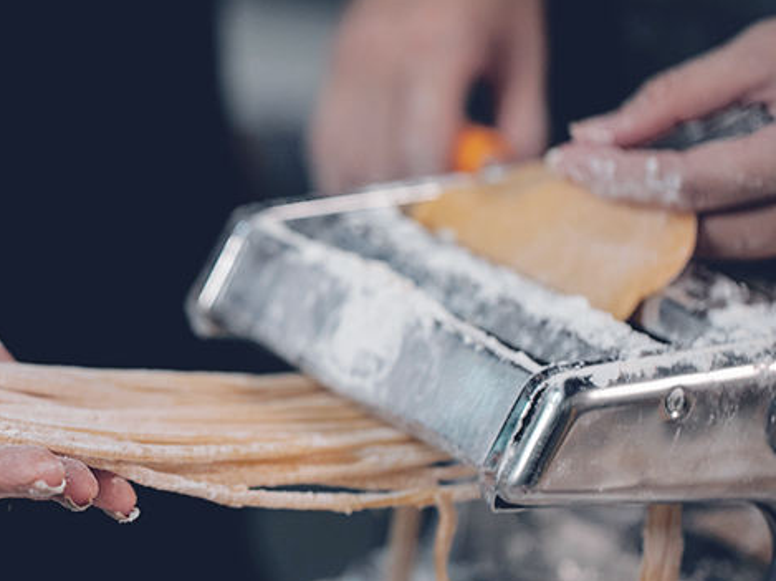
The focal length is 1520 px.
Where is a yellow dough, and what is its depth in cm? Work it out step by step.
Pixel: (566, 235)
Edges: (414, 206), (685, 262)
Apparent size = √((685 − 414)² + (262 − 206)²) = 277 px
Actual size ≈ 10.0 cm
Depth = focal length × actual size ÷ apparent size = 1520 × 10.0 ÷ 277 = 54.9 cm
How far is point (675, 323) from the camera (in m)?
0.508
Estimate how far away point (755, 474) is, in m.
0.494
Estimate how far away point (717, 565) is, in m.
0.662
